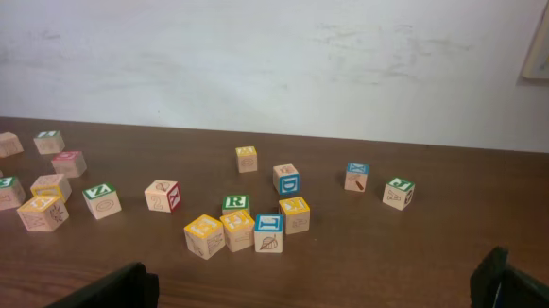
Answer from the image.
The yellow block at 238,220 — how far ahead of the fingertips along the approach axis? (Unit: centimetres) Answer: Roughly 21.4 centimetres.
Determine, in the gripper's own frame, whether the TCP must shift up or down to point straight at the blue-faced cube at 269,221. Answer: It's down.
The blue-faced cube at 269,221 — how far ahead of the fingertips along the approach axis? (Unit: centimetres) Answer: Roughly 21.4 centimetres.
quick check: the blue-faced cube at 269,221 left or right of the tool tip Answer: left
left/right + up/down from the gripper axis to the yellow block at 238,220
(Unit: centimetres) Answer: It's 6.9 centimetres left and 12.2 centimetres down in the gripper's frame.
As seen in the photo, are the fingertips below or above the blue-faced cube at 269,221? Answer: In the photo, the fingertips are below the blue-faced cube at 269,221.
